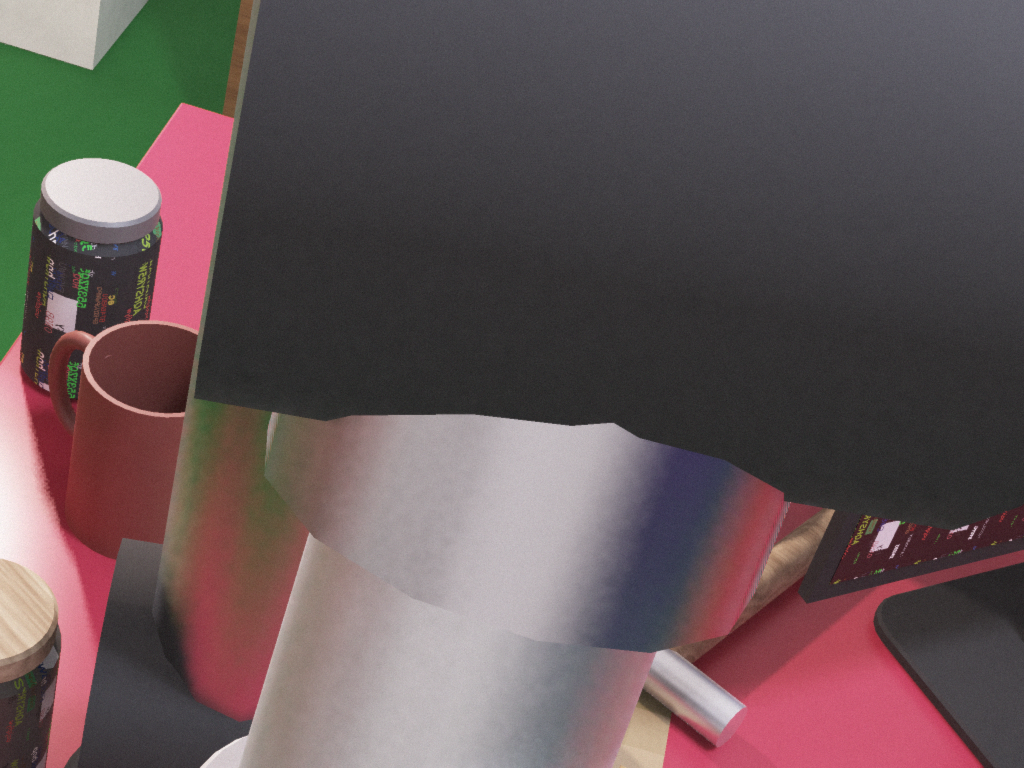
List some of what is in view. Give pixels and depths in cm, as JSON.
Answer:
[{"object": "mug", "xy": [120, 435], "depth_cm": 97.8}]

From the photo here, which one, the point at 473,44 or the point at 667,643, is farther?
the point at 667,643

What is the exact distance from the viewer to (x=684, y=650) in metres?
1.046

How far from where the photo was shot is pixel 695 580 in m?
0.283

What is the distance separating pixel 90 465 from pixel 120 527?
0.038m

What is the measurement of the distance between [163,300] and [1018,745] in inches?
22.87

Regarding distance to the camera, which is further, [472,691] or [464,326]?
[472,691]

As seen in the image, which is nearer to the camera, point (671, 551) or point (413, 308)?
point (413, 308)

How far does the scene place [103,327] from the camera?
1.085 meters

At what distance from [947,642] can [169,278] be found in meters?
0.534

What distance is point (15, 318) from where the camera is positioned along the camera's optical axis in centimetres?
231.5

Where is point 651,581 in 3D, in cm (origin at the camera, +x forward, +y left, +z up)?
(27.8, -2.0, -2.9)

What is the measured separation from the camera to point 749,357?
0.253 meters

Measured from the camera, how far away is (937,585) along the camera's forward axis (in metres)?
1.158

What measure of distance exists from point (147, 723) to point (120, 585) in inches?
2.24

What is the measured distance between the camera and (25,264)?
2.400 meters

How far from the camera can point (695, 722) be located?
1.020 meters

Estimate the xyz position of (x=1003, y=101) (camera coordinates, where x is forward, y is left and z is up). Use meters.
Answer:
(0.244, -0.062, 0.036)
